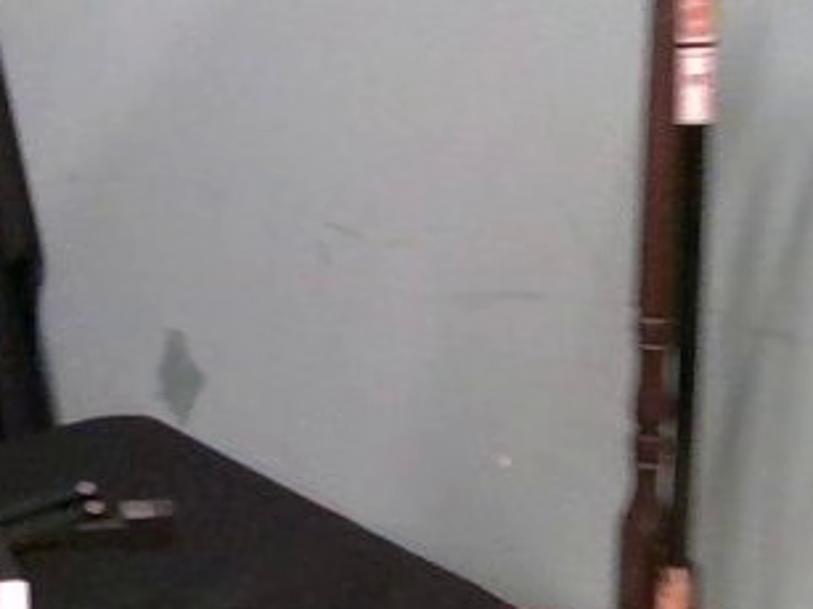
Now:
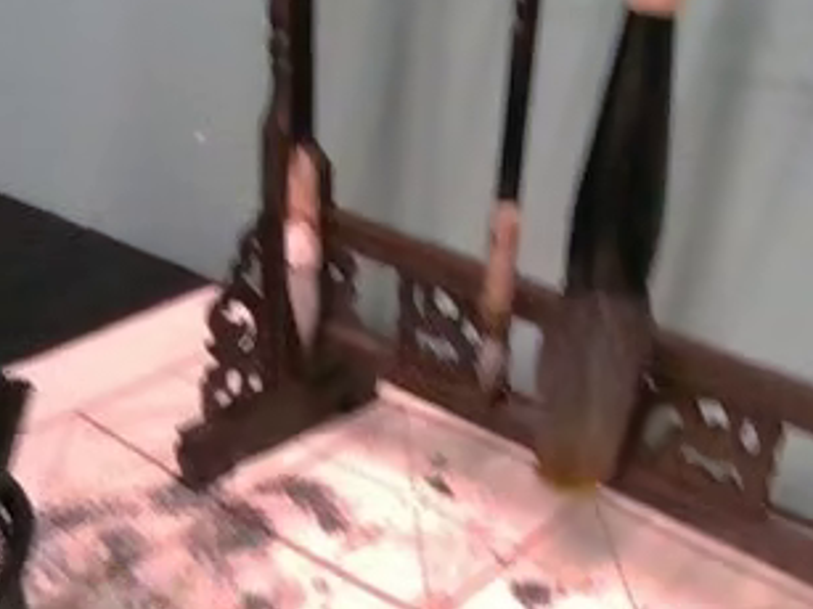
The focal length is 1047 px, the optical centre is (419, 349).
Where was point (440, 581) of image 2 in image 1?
out of view
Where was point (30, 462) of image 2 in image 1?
out of view
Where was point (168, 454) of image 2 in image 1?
out of view
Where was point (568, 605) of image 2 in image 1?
out of view
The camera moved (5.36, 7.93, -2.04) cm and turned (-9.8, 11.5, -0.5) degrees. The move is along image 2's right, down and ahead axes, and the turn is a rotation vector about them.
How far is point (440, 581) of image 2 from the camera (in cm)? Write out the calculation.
In image 1: out of view, so can't triangulate
Estimated depth ≈ 37.8 cm
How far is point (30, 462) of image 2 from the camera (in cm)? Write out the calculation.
In image 1: out of view, so can't triangulate
Estimated depth ≈ 43.5 cm
